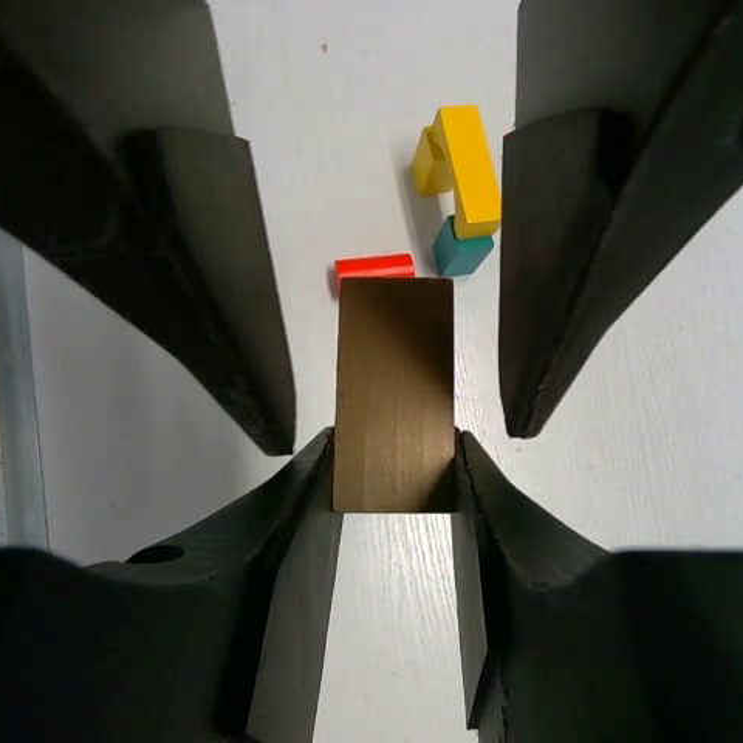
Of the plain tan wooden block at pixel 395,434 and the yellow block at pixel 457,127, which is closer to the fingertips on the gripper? The plain tan wooden block
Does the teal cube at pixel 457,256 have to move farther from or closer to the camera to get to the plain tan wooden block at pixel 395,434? Closer
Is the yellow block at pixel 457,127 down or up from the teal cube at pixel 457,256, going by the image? Up
